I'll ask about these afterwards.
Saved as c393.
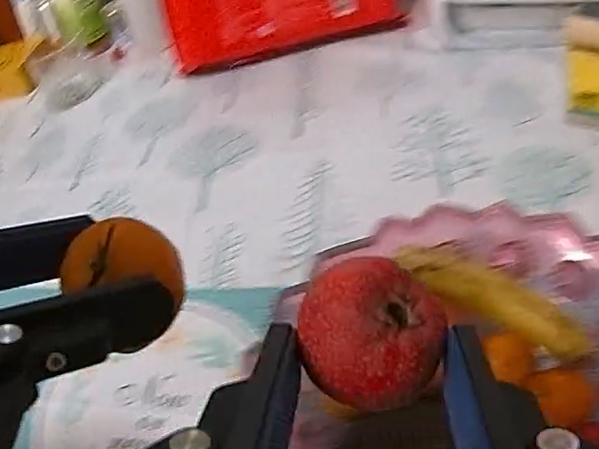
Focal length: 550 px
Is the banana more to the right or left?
right
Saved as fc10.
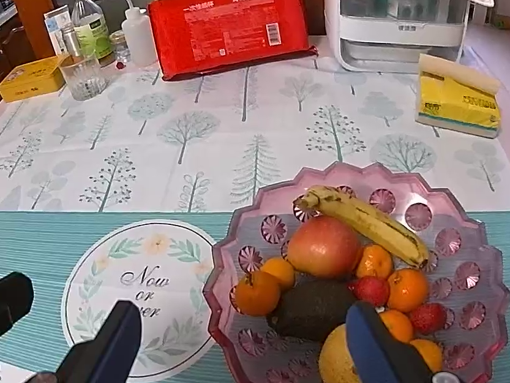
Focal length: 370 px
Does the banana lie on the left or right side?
right
